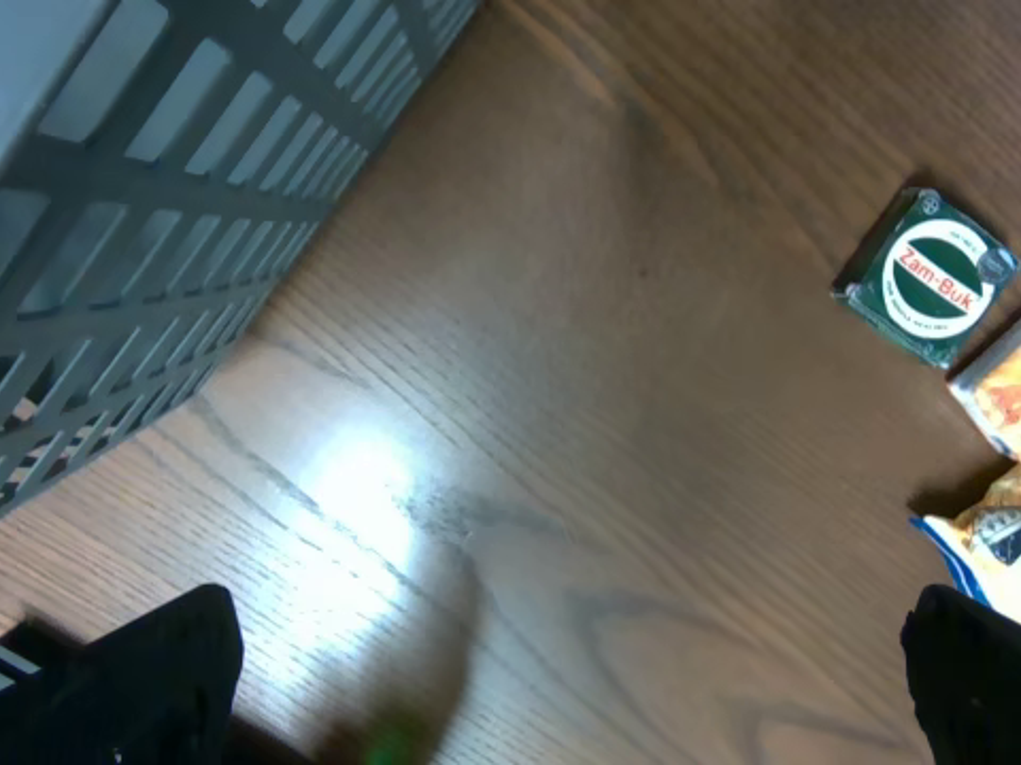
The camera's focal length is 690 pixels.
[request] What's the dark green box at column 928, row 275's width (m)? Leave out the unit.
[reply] 0.065
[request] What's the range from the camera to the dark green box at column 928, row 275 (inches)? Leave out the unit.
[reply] 12.9
